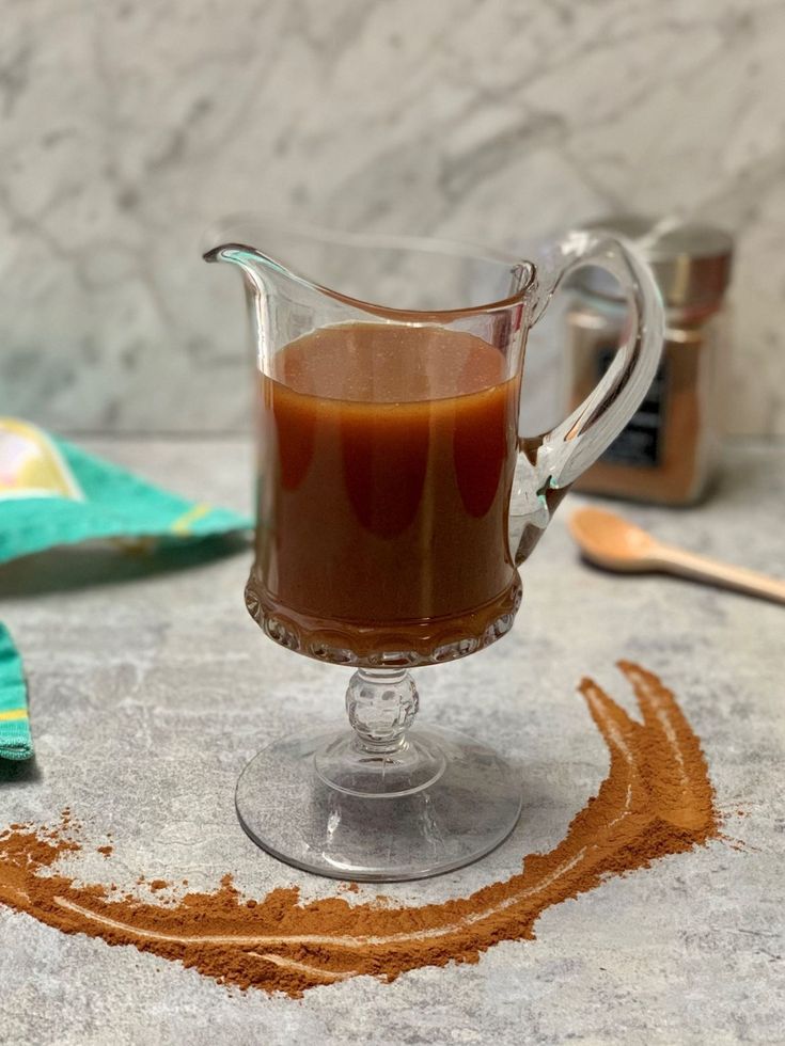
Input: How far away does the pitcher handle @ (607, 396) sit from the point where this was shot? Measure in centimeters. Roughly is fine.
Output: 61cm
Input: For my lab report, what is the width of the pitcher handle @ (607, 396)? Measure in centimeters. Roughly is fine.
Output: 4cm
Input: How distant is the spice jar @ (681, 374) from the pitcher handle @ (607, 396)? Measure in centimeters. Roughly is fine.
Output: 20cm
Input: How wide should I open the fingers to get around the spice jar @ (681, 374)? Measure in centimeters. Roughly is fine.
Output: 6cm
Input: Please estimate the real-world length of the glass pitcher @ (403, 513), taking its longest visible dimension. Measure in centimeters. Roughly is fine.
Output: 18cm
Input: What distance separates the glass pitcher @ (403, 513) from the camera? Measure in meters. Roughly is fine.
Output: 0.57m
